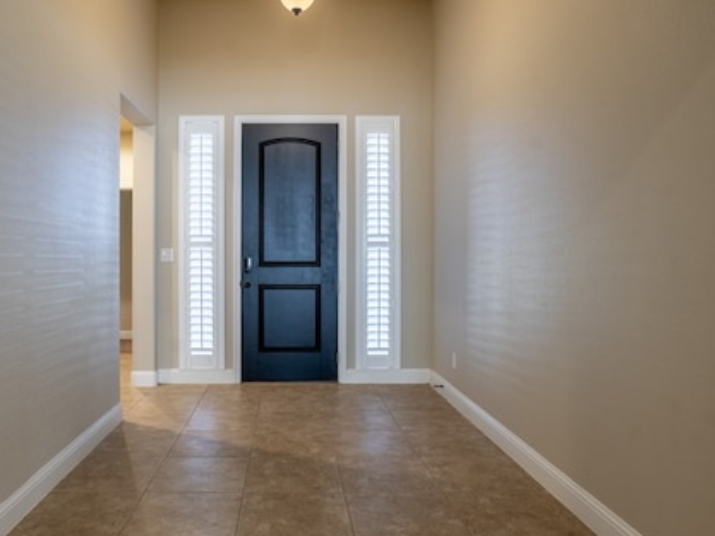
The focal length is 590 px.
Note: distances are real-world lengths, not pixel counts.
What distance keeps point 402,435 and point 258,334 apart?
5.94 feet

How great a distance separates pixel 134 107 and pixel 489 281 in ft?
8.92

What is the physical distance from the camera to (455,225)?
4.30 meters

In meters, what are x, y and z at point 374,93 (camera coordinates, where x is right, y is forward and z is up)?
(0.13, 4.94, 1.45)

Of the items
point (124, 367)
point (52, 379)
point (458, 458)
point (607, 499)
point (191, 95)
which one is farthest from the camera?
point (124, 367)

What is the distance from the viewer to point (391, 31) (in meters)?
4.95

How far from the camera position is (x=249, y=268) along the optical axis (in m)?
4.84

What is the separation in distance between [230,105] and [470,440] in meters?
3.22

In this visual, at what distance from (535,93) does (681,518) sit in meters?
1.94

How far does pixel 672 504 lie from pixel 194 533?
1657 millimetres

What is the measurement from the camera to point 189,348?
476 cm

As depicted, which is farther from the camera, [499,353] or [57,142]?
[499,353]

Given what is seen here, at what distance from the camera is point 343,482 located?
108 inches

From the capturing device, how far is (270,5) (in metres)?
4.85

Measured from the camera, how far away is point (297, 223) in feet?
16.0

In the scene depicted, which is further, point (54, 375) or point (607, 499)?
point (54, 375)

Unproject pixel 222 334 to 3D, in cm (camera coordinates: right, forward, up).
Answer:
(-113, 478, -56)

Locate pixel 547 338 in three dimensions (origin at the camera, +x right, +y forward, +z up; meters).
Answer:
(0.87, 2.76, -0.33)

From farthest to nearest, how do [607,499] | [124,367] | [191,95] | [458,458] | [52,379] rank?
[124,367], [191,95], [458,458], [52,379], [607,499]

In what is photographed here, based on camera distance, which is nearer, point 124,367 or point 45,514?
point 45,514

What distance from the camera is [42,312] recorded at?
2535 mm

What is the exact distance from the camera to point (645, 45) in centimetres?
204

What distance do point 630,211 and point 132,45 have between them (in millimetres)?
3431
